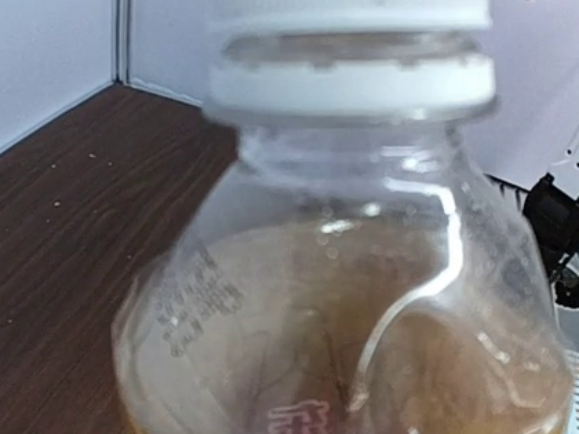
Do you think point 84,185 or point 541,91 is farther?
point 541,91

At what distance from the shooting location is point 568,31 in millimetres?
555

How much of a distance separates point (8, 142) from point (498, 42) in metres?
0.757

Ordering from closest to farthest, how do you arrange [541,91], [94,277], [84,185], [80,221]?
[94,277]
[80,221]
[84,185]
[541,91]

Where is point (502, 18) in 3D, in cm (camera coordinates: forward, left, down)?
(58.7, -30.9, -29.1)

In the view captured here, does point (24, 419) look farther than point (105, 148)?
No

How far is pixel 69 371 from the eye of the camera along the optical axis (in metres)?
0.372

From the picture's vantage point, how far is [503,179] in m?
0.734

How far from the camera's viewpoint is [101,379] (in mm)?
373

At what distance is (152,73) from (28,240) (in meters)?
0.460

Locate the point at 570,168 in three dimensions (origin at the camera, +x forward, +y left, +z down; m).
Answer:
(0.440, -0.305, -0.051)

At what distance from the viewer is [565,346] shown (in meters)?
0.467

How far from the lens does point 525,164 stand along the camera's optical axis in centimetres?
70.3

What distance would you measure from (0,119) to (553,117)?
85.8 centimetres

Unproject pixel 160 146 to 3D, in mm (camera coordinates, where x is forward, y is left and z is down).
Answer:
(670, 193, -103)

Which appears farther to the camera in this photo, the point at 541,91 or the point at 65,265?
the point at 541,91

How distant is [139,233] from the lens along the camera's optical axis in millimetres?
522

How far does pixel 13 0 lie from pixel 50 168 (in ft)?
0.835

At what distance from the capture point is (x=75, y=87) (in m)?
0.745

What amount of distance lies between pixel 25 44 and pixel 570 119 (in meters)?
0.855

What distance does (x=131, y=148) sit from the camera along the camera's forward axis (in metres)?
0.653

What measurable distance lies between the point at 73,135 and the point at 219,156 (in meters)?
0.235

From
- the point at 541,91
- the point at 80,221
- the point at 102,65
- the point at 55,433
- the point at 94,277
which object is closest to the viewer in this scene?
the point at 55,433
